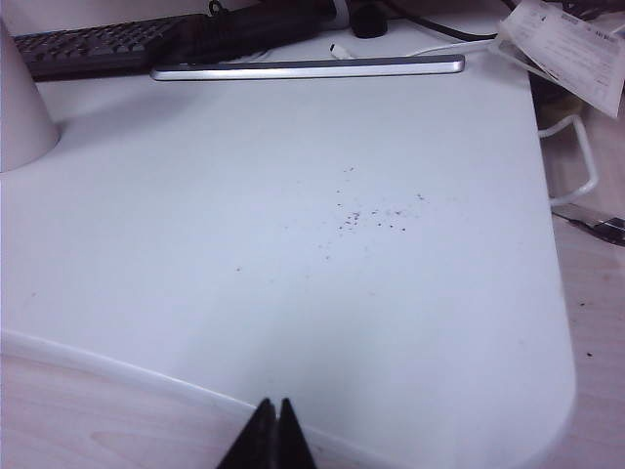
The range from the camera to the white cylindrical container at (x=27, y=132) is 0.342 m.
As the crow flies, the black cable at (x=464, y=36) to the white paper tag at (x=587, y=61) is 0.103 m.
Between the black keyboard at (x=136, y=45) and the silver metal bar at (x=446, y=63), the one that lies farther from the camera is the black keyboard.
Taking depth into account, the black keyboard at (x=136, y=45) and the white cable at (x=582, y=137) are 0.413 m apart.
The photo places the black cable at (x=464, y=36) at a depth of 0.400 m.
